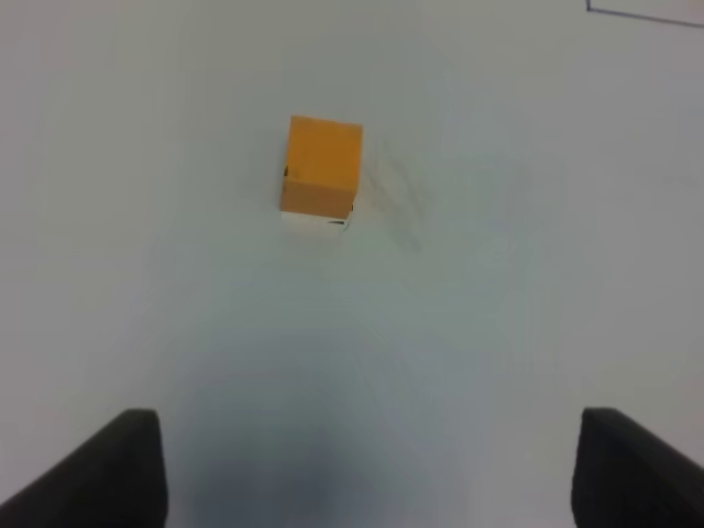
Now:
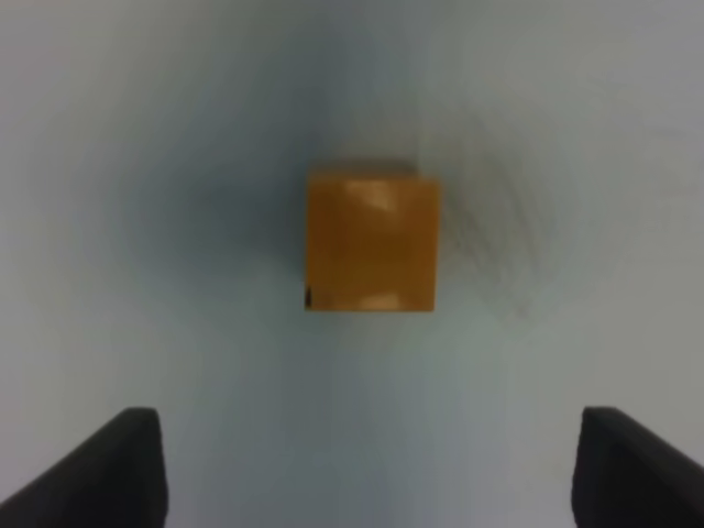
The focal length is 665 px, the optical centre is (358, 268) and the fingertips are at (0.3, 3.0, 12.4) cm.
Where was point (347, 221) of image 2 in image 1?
[311, 136]
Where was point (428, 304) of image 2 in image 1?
[354, 185]
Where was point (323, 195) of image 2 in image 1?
[300, 122]
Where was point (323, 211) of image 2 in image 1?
[297, 130]
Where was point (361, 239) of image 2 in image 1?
[318, 146]
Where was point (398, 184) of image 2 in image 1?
[341, 123]
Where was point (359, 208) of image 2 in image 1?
[319, 131]
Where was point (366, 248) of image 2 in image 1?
[321, 151]
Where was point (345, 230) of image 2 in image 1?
[310, 141]
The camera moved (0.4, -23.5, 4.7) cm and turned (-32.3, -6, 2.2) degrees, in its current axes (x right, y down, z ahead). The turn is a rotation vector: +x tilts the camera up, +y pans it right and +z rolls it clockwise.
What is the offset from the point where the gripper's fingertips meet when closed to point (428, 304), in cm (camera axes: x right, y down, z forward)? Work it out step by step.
Match in image 1: (354, 185)
Lens distortion: small
Corrected for the turn = (354, 185) rotated by (32.3, 6, -2.2) degrees = (422, -282)
Disparity in y = -282 - 304 = -586 px
Pixels from centre = -282 - 268 = -550 px
Depth = (focal length * move down - pixels from centre * move ahead) / disparity = (665 * (-23.5) - (-550) * 4.7) / (-586) = (-15627.5 - (-2585)) / (-586) = -13042.5 / (-586) = 22.3 cm
Right of the camera = (x - centre x) * depth / focal length = (428 - 358) * 22.3 / 665 = 2.3 cm
Down from the camera = (y - centre y) * depth / focal length = (304 - 268) * 22.3 / 665 = 1.2 cm
Offset = (right, down, depth) - fingertips = (2.3, 1.2, 22.3) - (0.3, 3.0, 12.4) = (2.0, -1.8, 9.9) cm
Would the fingertips close on that exact spot? no
